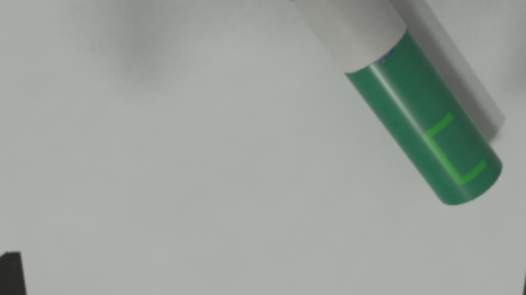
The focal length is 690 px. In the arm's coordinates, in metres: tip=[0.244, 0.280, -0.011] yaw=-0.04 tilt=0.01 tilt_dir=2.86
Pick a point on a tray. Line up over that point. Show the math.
Tray: pixel (232, 143)
Going straight down, the gripper lands at: (279, 138)
Offset right in the image ≈ -0.013 m
Offset up in the image ≈ -0.002 m
Image right, in the arm's axes = (cos(yaw), sin(yaw)) = (cos(-0.04), sin(-0.04)) = (0.999, -0.040)
Image up, in the arm's axes = (-sin(yaw), cos(yaw)) = (0.040, 0.999)
Move = offset right × image right + offset up × image up = -0.013 × (0.999, -0.040) + (-0.002) × (0.040, 0.999) = (-0.013, -0.001) m
Target = tip + move = (0.244, 0.280) + (-0.013, -0.001) = (0.231, 0.279) m
Distance to move = √((-0.013)² + (-0.001)²) = 0.013 m
Lined up to begin with (within 0.02 m)? 0.013 < 0.02, so yes
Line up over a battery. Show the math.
Battery: pixel (397, 78)
Going straight down, the gripper lands at: (279, 138)
Offset right in the image ≈ 0.026 m
Offset up in the image ≈ 0.023 m
Image right, in the arm's axes = (cos(yaw), sin(yaw)) = (cos(-0.04), sin(-0.04)) = (0.999, -0.040)
Image up, in the arm's axes = (-sin(yaw), cos(yaw)) = (0.040, 0.999)
Move = offset right × image right + offset up × image up = 0.026 × (0.999, -0.040) + 0.023 × (0.040, 0.999) = (0.027, 0.022) m
Target = tip + move = (0.244, 0.280) + (0.027, 0.022) = (0.271, 0.302) m
Distance to move = √(0.027² + 0.022²) = 0.035 m
Lined up to begin with (within 0.02 m)? 0.035 ≥ 0.02, so no
